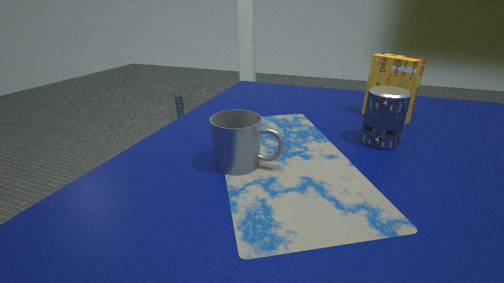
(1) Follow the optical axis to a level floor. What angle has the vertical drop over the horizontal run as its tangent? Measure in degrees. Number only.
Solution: 26
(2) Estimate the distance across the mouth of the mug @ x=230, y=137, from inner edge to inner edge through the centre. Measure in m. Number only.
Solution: 0.083
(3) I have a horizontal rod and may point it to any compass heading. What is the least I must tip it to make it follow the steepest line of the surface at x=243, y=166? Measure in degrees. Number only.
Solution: 87
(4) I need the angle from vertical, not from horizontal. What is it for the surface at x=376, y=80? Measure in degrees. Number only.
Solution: 0
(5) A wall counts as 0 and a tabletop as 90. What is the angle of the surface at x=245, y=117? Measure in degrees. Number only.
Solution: 2
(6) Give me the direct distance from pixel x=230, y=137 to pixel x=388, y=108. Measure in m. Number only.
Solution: 0.297
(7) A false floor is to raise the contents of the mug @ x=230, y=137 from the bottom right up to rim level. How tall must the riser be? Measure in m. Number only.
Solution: 0.084
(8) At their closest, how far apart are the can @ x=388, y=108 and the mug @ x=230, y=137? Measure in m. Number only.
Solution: 0.199
